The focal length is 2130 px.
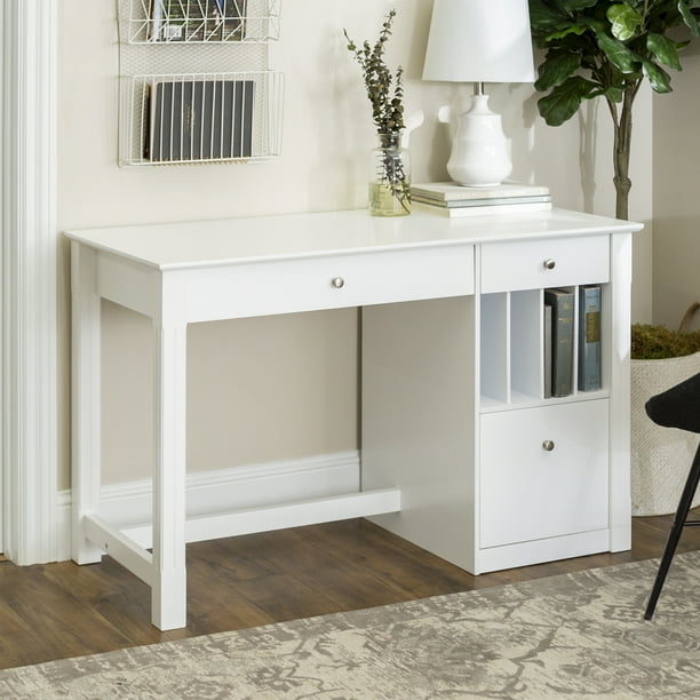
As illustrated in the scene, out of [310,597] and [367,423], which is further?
[367,423]

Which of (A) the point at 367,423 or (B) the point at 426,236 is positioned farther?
(A) the point at 367,423

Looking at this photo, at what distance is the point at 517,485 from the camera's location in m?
4.95

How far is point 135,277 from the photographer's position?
14.4ft

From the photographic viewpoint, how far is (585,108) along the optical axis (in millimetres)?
5878

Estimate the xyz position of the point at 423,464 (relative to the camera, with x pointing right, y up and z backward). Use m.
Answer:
(0.18, -0.28, -5.18)

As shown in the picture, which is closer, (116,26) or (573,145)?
(116,26)

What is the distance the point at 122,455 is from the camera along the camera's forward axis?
5216 mm

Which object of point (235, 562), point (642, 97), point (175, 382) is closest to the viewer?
point (175, 382)

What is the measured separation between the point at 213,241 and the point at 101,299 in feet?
1.73

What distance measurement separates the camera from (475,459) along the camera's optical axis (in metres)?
4.85

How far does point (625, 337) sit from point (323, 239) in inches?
33.1

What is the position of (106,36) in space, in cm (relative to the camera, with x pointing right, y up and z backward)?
(-56, 72, -487)

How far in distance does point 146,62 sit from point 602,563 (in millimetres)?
1594

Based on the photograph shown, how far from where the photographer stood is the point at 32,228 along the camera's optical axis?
15.8ft

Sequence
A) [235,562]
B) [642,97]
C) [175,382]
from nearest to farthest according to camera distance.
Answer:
[175,382] → [235,562] → [642,97]

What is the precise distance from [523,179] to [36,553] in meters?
1.71

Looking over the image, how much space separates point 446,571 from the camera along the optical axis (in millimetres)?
4981

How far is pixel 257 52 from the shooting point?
5.15 m

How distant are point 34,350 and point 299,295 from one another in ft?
2.55

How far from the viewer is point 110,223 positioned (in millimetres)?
5008

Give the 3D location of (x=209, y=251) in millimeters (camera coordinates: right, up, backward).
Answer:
(-290, 205, -4404)

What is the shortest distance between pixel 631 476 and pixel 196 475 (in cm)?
114
